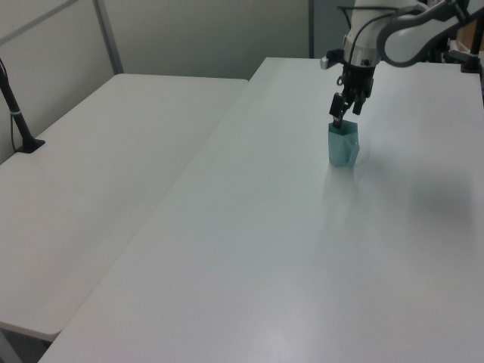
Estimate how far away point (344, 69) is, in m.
1.12
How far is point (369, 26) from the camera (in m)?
1.01
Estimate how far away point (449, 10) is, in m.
0.87
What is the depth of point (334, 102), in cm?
113.7
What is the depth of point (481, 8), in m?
0.86
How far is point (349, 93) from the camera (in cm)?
113.4
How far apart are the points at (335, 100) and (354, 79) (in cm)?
6.8
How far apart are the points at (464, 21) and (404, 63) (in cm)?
13.1
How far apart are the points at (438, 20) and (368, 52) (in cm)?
18.8
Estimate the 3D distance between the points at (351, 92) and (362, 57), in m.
0.10
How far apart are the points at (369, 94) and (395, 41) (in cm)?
29.9
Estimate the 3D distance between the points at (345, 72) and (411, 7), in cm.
20.6
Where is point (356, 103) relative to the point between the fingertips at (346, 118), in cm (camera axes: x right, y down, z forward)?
2.8, -4.2, 0.9
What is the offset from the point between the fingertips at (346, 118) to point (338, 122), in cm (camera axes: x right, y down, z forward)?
-3.1, 1.7, -4.2
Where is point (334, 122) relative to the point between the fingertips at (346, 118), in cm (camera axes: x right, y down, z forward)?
-4.0, 1.5, -3.8
